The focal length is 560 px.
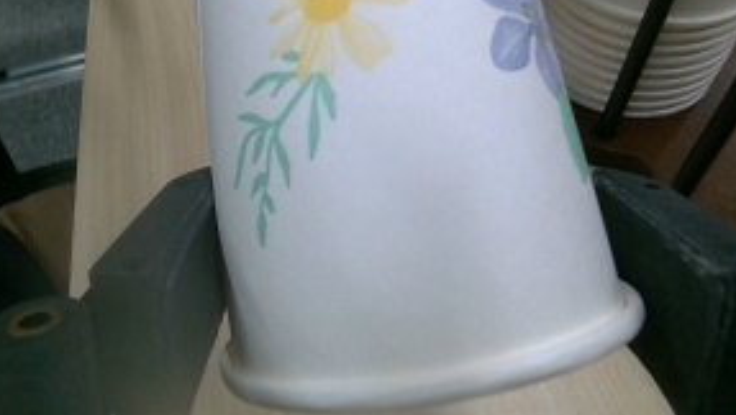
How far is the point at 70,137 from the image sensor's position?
1.10 metres

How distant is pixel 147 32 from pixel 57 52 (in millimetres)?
1177

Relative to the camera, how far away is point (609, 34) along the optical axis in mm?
186

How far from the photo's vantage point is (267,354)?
59 millimetres

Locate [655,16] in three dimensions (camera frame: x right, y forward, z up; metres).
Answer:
(0.084, 0.160, 0.056)

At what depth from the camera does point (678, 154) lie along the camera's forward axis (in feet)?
0.66

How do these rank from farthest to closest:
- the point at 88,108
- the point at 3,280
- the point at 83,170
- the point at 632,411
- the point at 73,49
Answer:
the point at 73,49, the point at 3,280, the point at 88,108, the point at 83,170, the point at 632,411

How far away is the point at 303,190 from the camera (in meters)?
0.06

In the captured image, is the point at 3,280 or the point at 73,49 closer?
the point at 3,280

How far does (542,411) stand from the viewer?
165 mm

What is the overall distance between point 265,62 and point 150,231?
0.084ft

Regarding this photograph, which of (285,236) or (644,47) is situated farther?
(644,47)

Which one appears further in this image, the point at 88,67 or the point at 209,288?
the point at 88,67

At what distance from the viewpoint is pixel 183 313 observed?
0.210 feet

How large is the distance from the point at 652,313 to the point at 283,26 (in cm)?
5.7

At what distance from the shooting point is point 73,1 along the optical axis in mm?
1366

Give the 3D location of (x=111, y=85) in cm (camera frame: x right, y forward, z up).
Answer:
(-12.1, 25.7, 5.8)

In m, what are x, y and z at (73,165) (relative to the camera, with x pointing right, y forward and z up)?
(-0.219, 0.408, 0.032)

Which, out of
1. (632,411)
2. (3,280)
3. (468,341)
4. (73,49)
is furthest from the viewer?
(73,49)

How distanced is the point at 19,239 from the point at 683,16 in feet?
1.04

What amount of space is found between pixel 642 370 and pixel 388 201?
0.486 ft

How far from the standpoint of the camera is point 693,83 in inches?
7.87

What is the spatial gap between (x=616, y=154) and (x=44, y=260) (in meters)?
0.28
